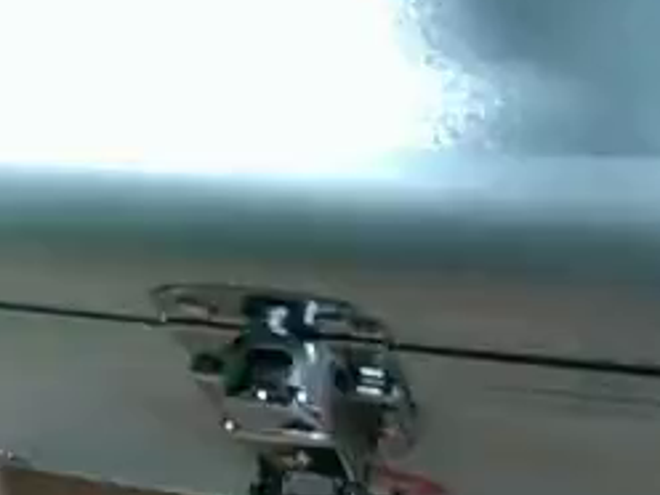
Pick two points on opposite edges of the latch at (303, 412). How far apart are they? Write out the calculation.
Real size ≈ 2.7 cm
Endpoints: (238, 440), (400, 371)
Size in the image = √((400 - 238)² + (440 - 371)²) = 176 px
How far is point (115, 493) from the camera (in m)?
0.281
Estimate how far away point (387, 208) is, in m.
0.124
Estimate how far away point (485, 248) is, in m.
0.121
